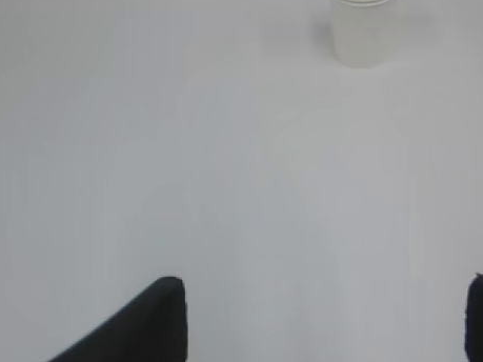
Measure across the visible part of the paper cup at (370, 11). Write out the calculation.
Physical size ≈ 5.8 cm
Edges: (331, 11), (395, 11)
Size in the image = 395 - 331 = 64 px
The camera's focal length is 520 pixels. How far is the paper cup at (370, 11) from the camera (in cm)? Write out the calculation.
Distance from the camera = focal length * physical size / size in the image = 520 * 5.8 / 64 = 47.1 cm
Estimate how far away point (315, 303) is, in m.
0.367
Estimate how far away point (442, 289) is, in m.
0.372
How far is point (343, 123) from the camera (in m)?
0.475
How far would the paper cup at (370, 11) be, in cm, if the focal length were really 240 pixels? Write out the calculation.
Distance from the camera = focal length * physical size / size in the image = 240 * 5.8 / 64 = 21.8 cm
